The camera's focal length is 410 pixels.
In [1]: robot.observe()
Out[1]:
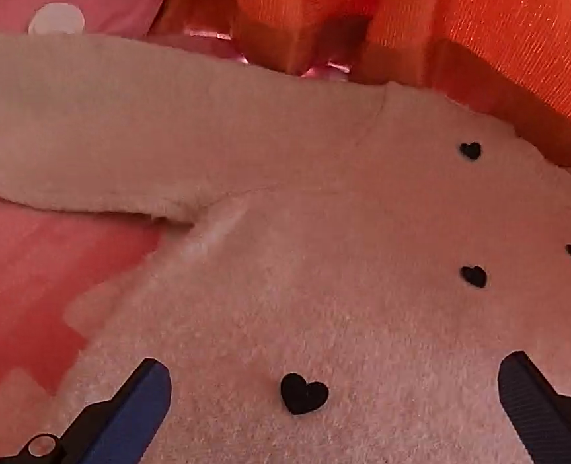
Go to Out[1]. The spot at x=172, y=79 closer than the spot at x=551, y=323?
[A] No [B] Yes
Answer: [A]
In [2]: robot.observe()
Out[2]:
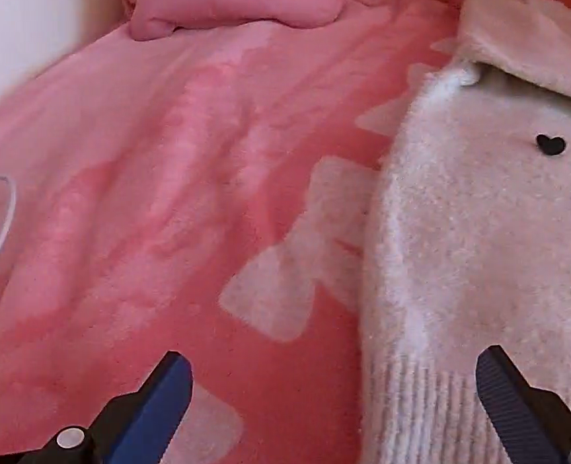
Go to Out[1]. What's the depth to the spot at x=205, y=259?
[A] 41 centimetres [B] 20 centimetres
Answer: [B]
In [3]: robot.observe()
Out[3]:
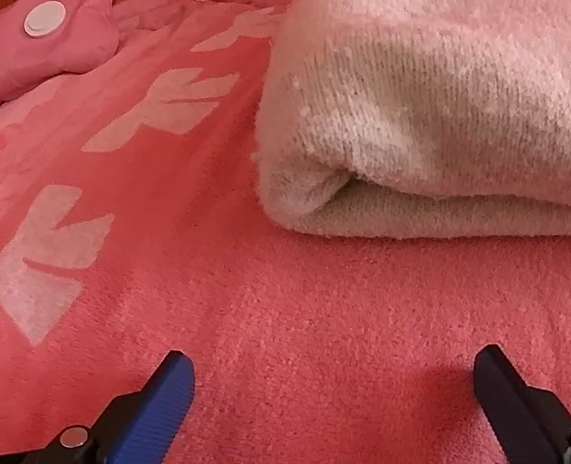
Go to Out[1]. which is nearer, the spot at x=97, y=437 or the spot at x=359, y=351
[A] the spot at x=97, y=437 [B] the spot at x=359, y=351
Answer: [A]
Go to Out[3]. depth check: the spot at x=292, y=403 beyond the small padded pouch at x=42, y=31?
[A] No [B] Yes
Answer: [A]
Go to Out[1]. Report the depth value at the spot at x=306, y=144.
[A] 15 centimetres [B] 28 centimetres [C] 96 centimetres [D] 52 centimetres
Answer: [B]
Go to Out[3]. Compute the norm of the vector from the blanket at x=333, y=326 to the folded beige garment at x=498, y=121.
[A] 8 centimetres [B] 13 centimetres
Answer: [A]
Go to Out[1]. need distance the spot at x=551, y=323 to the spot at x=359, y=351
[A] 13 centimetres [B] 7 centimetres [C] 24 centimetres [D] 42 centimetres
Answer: [A]
